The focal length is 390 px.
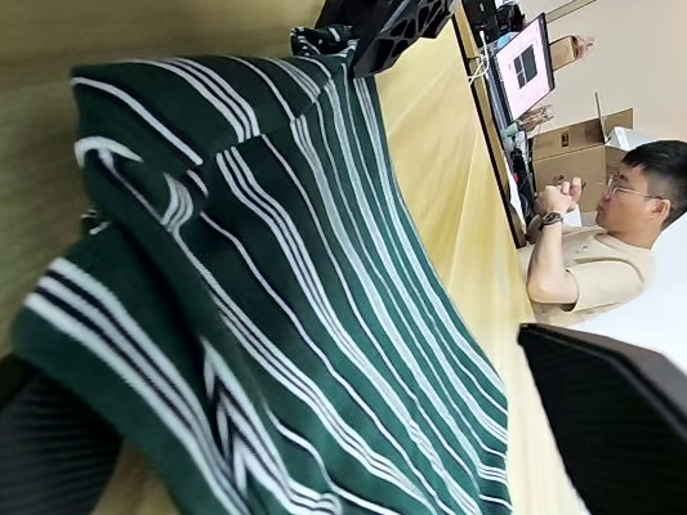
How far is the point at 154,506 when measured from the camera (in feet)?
0.269

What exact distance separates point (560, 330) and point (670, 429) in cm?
3.1

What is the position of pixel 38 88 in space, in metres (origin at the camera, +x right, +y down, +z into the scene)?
(-0.067, -0.037, 0.088)

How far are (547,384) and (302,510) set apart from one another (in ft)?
0.242

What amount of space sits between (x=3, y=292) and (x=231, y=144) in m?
0.067

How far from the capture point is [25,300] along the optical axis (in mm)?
73

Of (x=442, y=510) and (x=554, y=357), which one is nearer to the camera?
(x=554, y=357)

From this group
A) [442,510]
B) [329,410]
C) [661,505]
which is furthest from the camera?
[442,510]

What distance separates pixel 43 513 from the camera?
0.054 meters

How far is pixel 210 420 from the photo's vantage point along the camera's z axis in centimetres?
8.7

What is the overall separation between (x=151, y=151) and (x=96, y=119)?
12 mm

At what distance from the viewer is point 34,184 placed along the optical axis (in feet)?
0.269

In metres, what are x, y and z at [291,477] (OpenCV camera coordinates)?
(-0.015, 0.063, 0.107)

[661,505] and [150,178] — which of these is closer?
[661,505]

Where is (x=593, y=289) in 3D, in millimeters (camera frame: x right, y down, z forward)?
(596, 77, 942)

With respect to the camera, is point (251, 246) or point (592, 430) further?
point (251, 246)

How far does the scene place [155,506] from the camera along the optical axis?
82 mm

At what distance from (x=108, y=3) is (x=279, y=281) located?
90mm

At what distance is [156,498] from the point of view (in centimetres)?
8.3

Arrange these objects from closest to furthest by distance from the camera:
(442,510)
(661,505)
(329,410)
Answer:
(661,505) → (329,410) → (442,510)

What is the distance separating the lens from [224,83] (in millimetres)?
116

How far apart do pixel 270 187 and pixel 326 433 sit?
0.088 meters

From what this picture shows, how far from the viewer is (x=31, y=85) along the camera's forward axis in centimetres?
8.7
